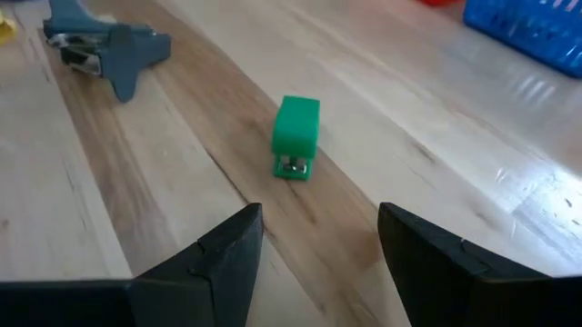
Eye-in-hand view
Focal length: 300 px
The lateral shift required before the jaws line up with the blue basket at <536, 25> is 14.2 centimeters to the right.
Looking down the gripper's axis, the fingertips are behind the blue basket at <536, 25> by 10.9 centimeters.
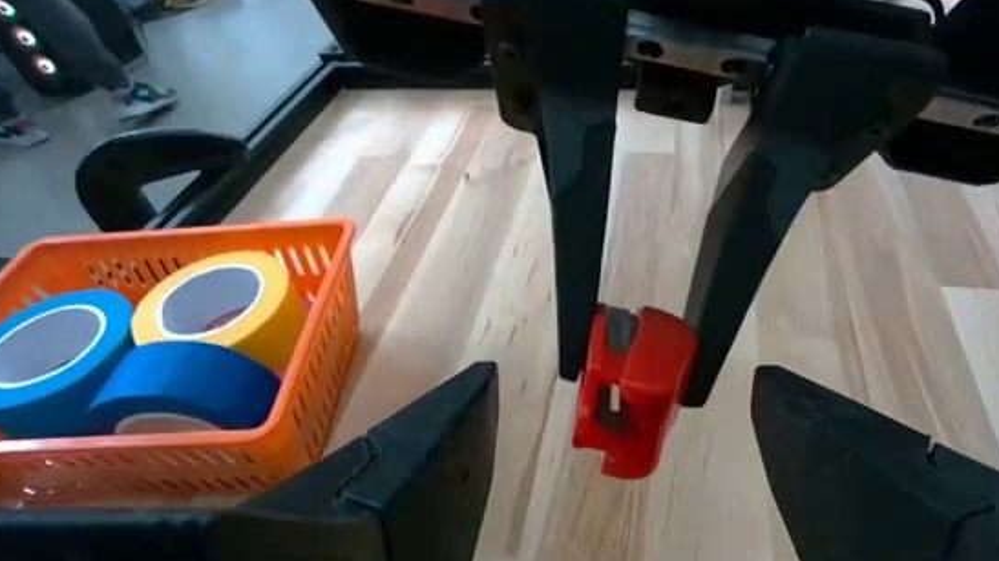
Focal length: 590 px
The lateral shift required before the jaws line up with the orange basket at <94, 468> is 17.4 centimeters to the left.
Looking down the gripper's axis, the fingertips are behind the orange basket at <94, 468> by 6.9 centimeters.
